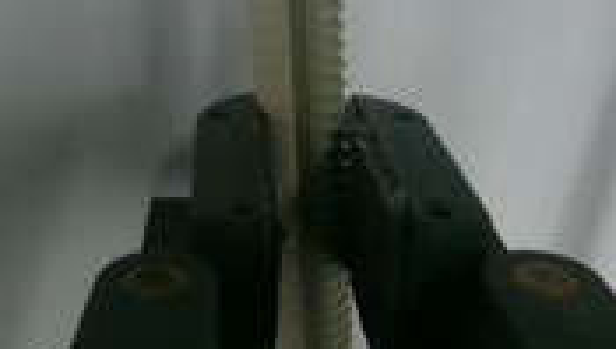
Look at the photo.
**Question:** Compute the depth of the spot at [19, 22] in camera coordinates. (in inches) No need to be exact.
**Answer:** 4 inches

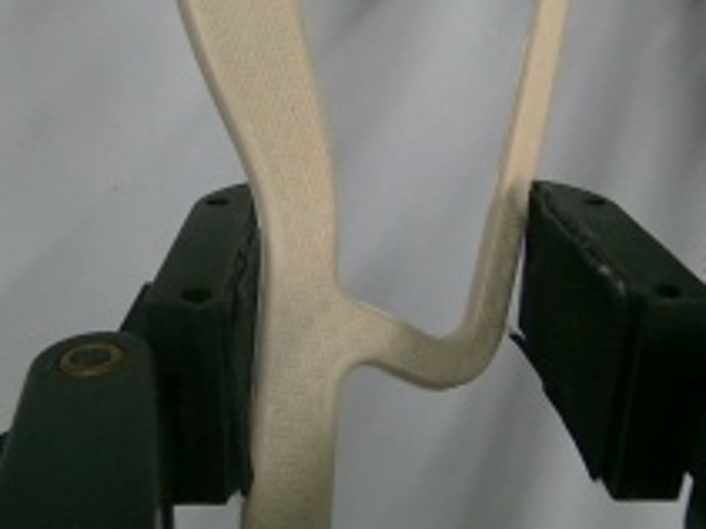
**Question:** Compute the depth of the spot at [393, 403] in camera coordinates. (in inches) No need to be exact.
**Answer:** 6 inches

